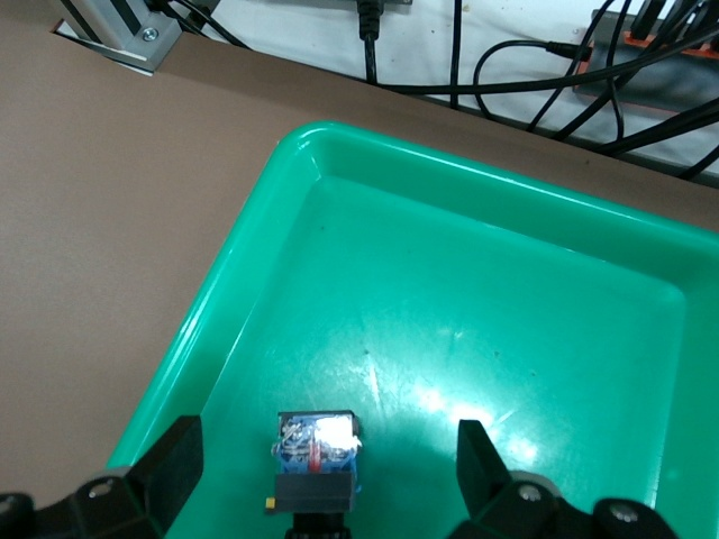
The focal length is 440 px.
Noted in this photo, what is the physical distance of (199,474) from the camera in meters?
0.149

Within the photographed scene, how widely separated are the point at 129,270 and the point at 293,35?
0.199m

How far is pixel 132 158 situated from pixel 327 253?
14.6 centimetres

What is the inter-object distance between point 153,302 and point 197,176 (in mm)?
82

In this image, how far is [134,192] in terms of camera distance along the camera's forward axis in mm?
267

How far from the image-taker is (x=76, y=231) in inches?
10.23

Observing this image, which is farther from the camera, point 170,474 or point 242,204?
point 242,204

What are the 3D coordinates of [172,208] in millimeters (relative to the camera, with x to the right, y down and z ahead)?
(-115, -38, 261)

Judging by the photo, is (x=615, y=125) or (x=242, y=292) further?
(x=615, y=125)

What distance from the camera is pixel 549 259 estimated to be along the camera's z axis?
23.5 cm

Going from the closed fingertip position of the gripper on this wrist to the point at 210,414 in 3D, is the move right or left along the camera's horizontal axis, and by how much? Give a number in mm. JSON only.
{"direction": "left", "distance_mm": 66}

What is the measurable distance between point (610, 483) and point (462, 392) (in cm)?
7.6

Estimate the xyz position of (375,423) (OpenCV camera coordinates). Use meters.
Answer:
(0.006, 0.074, 0.212)

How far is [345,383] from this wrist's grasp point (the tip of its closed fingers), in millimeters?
56

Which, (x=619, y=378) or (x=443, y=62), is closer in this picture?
(x=619, y=378)

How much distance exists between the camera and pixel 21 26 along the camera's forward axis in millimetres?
323

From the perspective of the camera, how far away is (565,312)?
22.5 cm

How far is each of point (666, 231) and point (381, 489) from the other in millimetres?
184

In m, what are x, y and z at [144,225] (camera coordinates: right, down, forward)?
(-0.130, -0.028, 0.259)

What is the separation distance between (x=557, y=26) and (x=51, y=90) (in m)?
0.352

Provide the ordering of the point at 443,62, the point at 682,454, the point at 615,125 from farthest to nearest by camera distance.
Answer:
the point at 443,62 > the point at 615,125 > the point at 682,454

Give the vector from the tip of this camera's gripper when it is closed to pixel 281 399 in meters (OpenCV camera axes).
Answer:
(-0.030, 0.005, 0.055)

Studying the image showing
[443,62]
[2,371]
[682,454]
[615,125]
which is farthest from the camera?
[443,62]

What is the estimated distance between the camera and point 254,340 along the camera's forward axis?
0.229 metres

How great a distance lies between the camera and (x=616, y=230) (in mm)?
218

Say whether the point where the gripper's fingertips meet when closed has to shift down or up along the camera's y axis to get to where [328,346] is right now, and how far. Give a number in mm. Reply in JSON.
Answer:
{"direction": "up", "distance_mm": 21}

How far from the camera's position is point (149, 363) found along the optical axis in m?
0.230
